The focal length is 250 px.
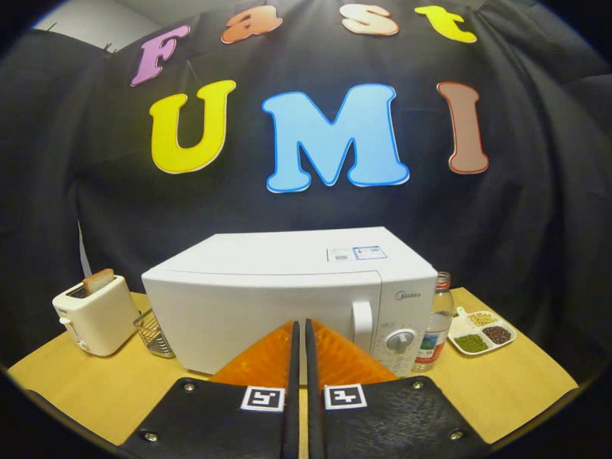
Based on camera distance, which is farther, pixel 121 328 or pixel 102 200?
pixel 102 200

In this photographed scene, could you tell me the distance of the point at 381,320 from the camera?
0.867 ft

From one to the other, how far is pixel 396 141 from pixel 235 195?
44.3 centimetres

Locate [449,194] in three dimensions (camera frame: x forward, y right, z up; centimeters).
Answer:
(55.8, 37.2, 10.1)

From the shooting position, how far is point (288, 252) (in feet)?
1.226

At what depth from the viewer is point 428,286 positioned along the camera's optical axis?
9.87 inches

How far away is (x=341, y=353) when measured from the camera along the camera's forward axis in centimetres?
10.5

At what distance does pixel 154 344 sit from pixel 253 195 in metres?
0.479

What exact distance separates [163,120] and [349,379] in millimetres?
836

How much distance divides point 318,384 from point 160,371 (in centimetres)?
45.8

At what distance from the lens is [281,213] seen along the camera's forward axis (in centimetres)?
62.7

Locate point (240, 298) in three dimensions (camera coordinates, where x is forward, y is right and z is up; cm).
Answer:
(26.7, -7.6, -9.2)

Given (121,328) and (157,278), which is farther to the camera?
(121,328)

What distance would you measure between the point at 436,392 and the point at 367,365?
0.038 meters

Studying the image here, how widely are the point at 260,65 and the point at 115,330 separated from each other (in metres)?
0.890

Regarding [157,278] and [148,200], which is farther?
[148,200]

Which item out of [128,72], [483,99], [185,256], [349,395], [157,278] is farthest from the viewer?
[128,72]

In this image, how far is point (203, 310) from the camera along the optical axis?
0.278m

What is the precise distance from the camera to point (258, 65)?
1.842 feet

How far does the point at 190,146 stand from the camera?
2.025 ft

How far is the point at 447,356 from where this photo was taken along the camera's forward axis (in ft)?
1.109

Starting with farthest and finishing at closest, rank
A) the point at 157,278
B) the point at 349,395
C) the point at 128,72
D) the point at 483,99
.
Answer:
the point at 128,72 > the point at 483,99 > the point at 157,278 > the point at 349,395

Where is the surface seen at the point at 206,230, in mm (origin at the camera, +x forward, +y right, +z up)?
(656, -278, -3)
